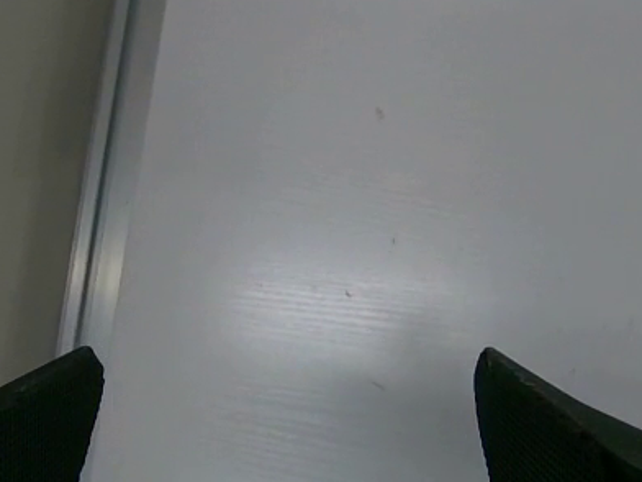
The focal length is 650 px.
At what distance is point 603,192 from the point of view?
0.389 metres

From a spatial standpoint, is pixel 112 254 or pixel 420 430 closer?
pixel 420 430

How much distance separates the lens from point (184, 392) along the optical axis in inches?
16.06

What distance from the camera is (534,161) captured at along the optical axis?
1.308 feet

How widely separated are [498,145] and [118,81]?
0.263 m

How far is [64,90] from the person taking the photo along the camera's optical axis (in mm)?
450

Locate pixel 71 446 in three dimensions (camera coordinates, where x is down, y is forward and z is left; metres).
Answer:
(0.041, 0.125, 0.050)

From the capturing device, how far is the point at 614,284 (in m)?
0.380

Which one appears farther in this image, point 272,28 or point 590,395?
point 272,28

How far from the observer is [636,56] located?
399mm

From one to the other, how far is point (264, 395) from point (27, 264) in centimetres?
18.7

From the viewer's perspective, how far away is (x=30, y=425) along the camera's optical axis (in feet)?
0.352

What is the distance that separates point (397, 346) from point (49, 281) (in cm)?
23.9

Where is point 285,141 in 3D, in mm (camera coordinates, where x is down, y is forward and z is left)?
(-64, 425, 23)

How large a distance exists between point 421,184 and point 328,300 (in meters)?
0.093

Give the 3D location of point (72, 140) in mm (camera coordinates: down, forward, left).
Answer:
(-69, 448, 172)

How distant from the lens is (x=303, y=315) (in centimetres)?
40.5

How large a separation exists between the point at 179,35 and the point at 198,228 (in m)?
0.137

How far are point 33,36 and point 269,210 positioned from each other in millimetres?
206

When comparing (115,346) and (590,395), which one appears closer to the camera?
(590,395)

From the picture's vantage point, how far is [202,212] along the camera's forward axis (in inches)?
16.75
